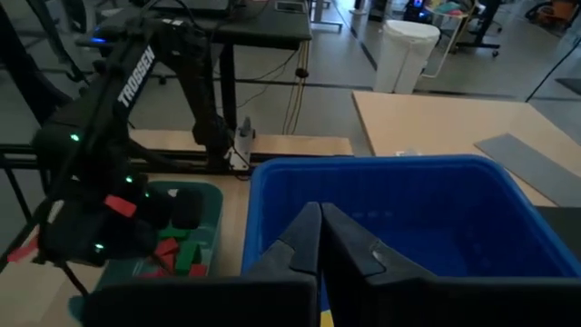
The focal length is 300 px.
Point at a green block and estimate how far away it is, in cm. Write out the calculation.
Pixel: (191, 250)
Opposite edges: (177, 256), (201, 260)
Span in pixels = sqrt((201 - 177)^2 + (260 - 256)^2) = 24 px
Actual span ≈ 4.4 cm
Distance = focal length * actual span / span in pixels = 300 * 4.4 / 24 = 55.0 cm
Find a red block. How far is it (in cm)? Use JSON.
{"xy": [198, 269], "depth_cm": 54.8}
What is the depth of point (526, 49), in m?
4.072
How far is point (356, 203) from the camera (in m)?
0.590
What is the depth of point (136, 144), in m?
0.718
